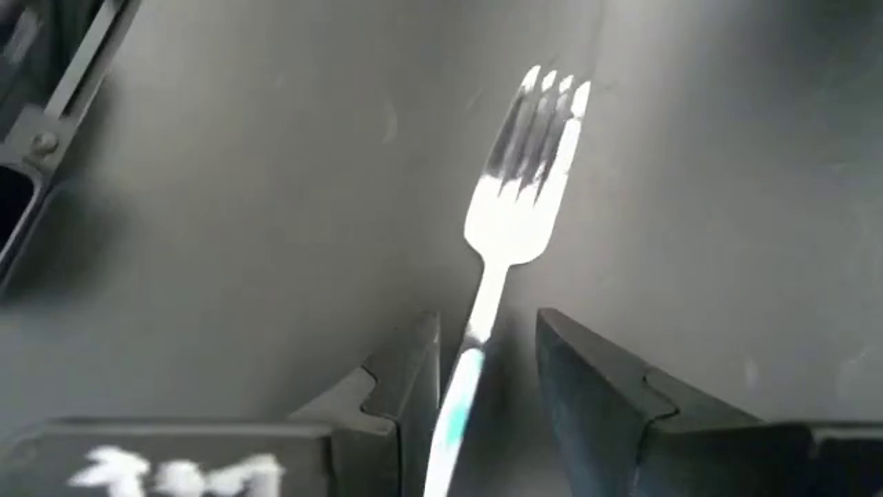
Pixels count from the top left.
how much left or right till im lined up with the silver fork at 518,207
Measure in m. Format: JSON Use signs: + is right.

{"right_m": 0.013}

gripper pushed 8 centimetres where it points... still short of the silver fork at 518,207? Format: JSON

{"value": false}

